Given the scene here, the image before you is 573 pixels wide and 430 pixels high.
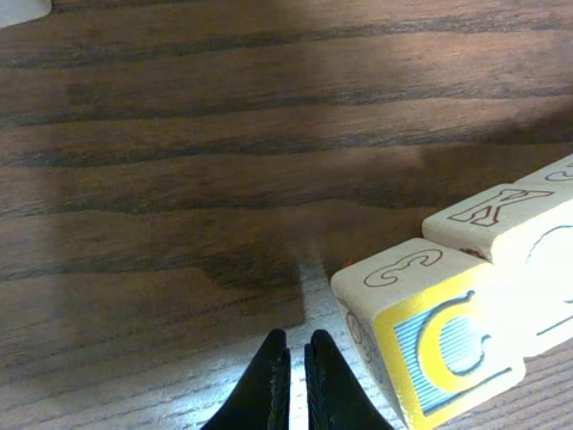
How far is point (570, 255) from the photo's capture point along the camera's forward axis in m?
0.082

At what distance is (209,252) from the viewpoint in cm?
10.0

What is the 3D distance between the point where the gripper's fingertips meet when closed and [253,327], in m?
0.013

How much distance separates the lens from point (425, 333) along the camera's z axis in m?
0.077

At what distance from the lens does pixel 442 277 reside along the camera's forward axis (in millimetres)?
79

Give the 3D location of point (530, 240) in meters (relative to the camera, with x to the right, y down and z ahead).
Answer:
(0.052, 0.005, 0.081)

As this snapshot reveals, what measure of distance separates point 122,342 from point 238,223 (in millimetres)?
42

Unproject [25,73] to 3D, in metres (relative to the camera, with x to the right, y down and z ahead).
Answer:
(-0.059, -0.032, 0.088)

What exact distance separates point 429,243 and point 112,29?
92 millimetres

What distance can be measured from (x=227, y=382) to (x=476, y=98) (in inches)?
4.10

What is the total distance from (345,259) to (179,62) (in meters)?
0.066

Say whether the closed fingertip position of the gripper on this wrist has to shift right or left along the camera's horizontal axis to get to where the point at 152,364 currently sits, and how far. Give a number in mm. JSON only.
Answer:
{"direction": "left", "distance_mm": 36}

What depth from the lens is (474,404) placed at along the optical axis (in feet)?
0.255

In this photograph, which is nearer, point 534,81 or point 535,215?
point 535,215

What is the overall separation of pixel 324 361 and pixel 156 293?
47mm

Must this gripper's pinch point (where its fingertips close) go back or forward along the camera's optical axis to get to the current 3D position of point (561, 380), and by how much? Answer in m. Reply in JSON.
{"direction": "forward", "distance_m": 0.028}

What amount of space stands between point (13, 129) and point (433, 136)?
105 mm

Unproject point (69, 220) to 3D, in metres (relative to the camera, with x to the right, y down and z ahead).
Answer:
(-0.052, 0.001, 0.093)

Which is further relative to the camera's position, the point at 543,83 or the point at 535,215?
the point at 543,83

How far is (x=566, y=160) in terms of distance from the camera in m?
0.108

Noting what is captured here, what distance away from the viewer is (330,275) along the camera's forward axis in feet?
0.347

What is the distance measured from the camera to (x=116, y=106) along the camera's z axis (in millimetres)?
92

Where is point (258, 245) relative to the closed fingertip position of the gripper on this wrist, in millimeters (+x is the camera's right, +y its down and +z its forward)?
(-8, -26, 6)

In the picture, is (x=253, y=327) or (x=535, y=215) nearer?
(x=535, y=215)

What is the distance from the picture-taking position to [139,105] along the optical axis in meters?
0.093
